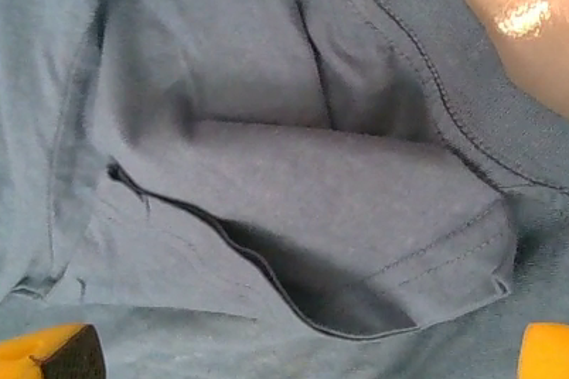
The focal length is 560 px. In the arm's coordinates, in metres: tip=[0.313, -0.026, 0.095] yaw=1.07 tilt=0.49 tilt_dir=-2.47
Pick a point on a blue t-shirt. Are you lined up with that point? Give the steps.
Blue t-shirt: pixel (180, 103)
Where the gripper would land: (421, 206)
Gap right in the image: about -0.083 m
Gap up in the image: about 0.022 m
Image right, in the arm's axes = (cos(yaw), sin(yaw)) = (cos(1.07), sin(1.07)) = (0.480, 0.877)
Image up, in the arm's axes = (-sin(yaw), cos(yaw)) = (-0.877, 0.480)
Move = gap right * image right + gap up * image up = -0.083 * (0.480, 0.877) + 0.022 * (-0.877, 0.480) = (-0.059, -0.062) m
Goal = tip + move = (0.313, -0.026) + (-0.059, -0.062) = (0.254, -0.088) m
Distance to move = sqrt((-0.059)^2 + (-0.062)^2) = 0.086 m
Lined up (within 0.02 m)? 0.086 >= 0.02, so no
